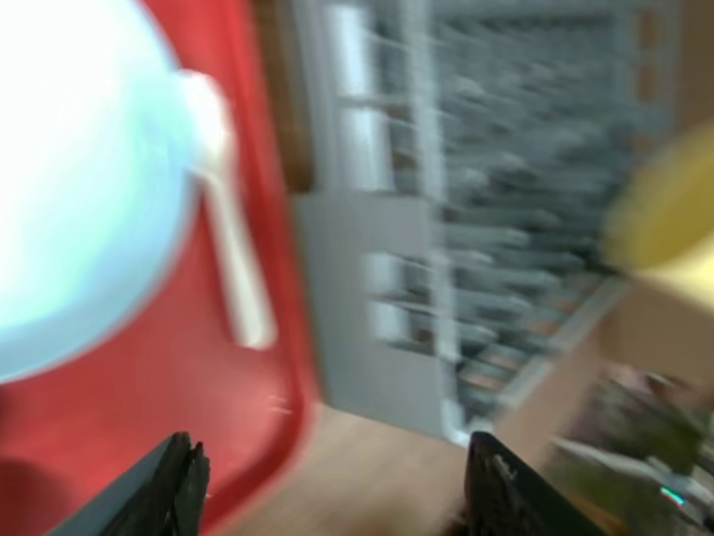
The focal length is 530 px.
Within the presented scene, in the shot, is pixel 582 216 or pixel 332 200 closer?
pixel 332 200

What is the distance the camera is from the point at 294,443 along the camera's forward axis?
0.35 meters

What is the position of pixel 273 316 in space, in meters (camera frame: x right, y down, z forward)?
(-0.052, 0.030, 0.330)

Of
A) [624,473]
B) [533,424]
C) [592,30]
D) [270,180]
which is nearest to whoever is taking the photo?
[270,180]

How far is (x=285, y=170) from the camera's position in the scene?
13.00 inches

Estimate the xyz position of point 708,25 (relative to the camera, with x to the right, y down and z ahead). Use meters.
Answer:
(0.395, -0.274, 0.610)

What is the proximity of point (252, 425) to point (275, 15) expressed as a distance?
24.9 centimetres

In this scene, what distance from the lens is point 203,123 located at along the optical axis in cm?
27.0

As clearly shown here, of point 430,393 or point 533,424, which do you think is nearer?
point 430,393

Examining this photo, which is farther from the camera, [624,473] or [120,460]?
[624,473]

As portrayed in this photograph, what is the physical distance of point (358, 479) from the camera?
1.376ft

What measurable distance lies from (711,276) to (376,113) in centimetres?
17.3

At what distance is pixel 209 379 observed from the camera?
11.88 inches

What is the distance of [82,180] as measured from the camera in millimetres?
235

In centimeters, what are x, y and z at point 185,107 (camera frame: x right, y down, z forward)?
(-8.5, -8.0, 26.0)

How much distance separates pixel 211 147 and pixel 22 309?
0.12 meters

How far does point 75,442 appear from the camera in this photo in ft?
0.81

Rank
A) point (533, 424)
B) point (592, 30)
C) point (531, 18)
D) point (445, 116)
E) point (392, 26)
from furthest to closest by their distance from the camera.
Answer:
point (533, 424)
point (592, 30)
point (531, 18)
point (445, 116)
point (392, 26)

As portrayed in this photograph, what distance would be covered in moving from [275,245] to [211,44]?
115 mm

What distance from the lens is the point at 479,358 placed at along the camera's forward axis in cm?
40.7

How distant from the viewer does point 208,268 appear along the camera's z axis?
293 millimetres

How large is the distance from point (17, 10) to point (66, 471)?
206 mm

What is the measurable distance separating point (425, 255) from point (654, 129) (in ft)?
1.56
